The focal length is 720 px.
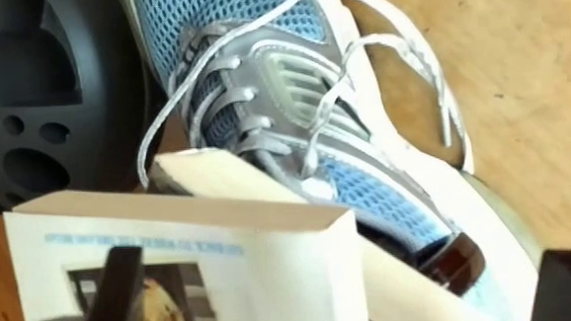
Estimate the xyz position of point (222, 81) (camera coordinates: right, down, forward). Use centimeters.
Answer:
(-2.6, -3.3, 30.1)

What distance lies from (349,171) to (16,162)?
20.7 centimetres

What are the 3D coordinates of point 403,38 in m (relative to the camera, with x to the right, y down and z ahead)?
(0.050, -0.052, 0.323)

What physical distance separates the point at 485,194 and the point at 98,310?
239mm

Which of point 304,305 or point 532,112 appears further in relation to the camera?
point 532,112

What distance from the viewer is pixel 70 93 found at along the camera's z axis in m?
0.392

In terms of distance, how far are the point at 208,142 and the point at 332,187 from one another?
0.076 m

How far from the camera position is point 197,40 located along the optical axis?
32.2 cm

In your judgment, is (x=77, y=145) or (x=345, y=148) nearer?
(x=345, y=148)

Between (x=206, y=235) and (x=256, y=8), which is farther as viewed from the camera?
(x=256, y=8)

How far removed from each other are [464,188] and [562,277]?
17.2 centimetres

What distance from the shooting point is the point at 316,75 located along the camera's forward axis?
301mm

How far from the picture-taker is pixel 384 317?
0.175 m

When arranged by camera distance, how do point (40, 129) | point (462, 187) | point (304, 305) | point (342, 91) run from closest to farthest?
point (304, 305), point (342, 91), point (462, 187), point (40, 129)

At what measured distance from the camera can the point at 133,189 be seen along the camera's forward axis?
0.442 meters

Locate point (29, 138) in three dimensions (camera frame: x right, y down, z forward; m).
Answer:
(-0.137, -0.012, 0.376)

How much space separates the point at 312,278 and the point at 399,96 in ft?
0.671

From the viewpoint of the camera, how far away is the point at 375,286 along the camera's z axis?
179mm

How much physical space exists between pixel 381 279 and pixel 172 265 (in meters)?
0.052

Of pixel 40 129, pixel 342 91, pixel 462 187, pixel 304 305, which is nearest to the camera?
pixel 304 305

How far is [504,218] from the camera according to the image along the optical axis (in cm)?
32.5

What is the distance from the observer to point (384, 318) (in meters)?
0.175

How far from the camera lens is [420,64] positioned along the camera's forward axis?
0.334m
